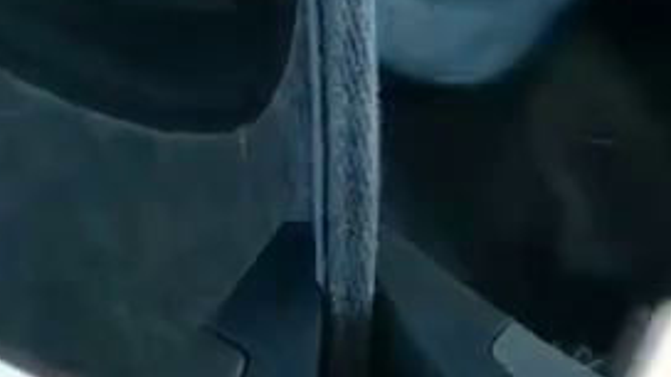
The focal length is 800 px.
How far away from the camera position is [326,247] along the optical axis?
0.09 meters

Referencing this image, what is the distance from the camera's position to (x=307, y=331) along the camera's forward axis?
0.07 meters

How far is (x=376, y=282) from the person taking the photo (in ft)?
0.29

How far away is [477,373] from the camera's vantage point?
6.8 centimetres

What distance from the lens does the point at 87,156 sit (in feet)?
0.55

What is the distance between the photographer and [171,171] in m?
0.17

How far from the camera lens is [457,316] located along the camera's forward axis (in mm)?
78

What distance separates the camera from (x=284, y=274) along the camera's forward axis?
3.44 inches
